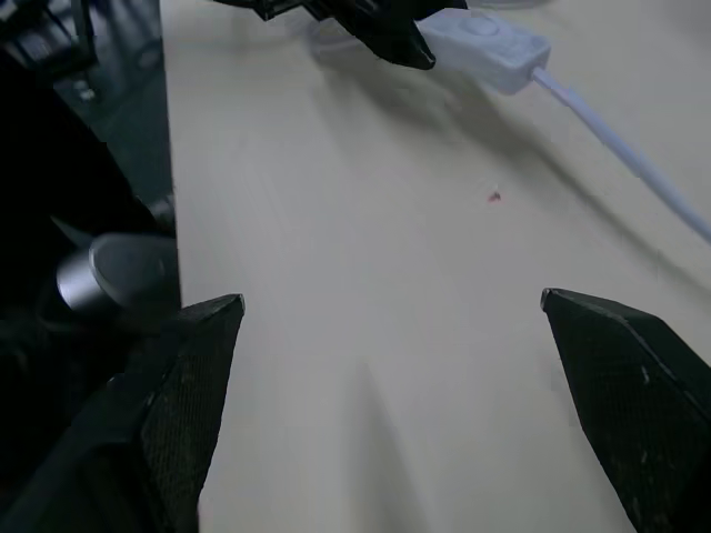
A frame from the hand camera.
1. Give the depth of the surface at 658,362 relative to the camera. Use centimeters. Digits only.
6.4
2. How far does the surface at 571,173 sit from the surface at 182,349, in centimeters? Digits only.
20.5
3. What's the camera depth reading for the surface at 303,56, in centimeters? Digits only.
28.7
